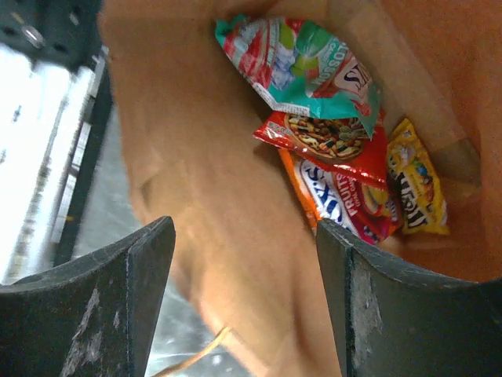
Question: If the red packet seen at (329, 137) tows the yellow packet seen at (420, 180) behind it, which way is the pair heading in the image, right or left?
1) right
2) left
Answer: 2

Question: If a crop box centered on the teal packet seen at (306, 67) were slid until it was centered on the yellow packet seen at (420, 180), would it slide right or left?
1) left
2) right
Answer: 2

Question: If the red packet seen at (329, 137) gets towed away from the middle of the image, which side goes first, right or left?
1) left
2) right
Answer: 2

